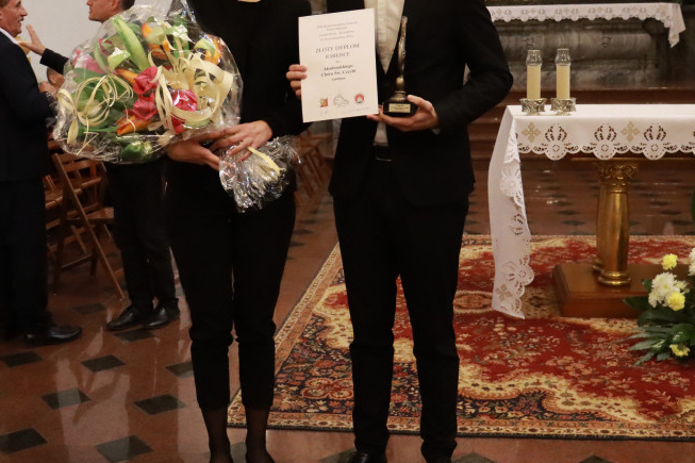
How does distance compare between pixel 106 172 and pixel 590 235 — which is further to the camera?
pixel 590 235

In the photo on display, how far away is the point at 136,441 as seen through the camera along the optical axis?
11.6 ft

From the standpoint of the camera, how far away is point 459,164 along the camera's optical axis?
2.79 m

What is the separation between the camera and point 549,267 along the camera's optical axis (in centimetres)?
595

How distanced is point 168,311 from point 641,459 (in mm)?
2675

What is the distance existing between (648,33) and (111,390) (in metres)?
9.37

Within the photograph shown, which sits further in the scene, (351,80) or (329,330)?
(329,330)

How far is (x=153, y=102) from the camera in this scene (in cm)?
231

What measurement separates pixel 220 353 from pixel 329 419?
3.03ft

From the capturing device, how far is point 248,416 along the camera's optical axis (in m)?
3.05

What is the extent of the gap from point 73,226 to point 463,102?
12.9 ft

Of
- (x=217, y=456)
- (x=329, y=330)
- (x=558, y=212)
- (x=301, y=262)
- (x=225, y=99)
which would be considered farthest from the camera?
(x=558, y=212)

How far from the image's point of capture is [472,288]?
18.2 feet

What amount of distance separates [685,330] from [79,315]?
3246 millimetres

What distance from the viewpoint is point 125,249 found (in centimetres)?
493

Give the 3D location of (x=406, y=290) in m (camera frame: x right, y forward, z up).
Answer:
(0.19, 2.94, -0.19)

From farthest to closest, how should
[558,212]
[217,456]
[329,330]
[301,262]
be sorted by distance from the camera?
[558,212] > [301,262] > [329,330] > [217,456]

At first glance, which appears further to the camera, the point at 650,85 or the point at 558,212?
the point at 650,85

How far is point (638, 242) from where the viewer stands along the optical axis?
6.57 meters

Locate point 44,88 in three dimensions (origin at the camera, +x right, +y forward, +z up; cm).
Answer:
(-160, 467, 75)

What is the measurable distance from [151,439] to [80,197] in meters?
3.73

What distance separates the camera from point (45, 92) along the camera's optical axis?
15.1 feet

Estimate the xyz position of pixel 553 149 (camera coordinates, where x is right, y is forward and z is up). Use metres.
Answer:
(1.11, 4.92, 0.44)
